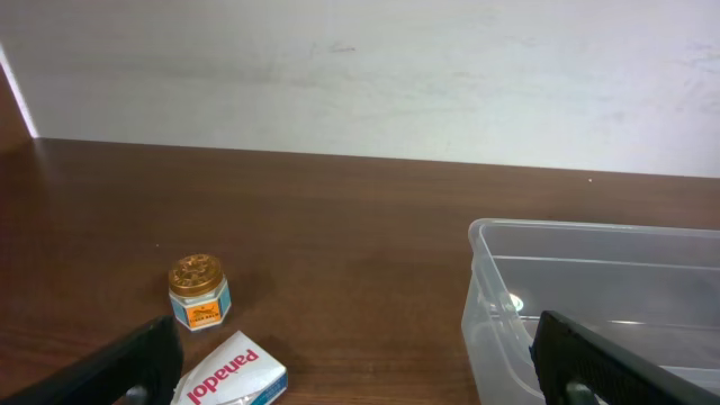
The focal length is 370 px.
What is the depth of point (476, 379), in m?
0.275
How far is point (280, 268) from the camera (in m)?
0.367
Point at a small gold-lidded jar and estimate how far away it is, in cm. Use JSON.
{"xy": [200, 303], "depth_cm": 27.5}
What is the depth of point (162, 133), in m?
0.616
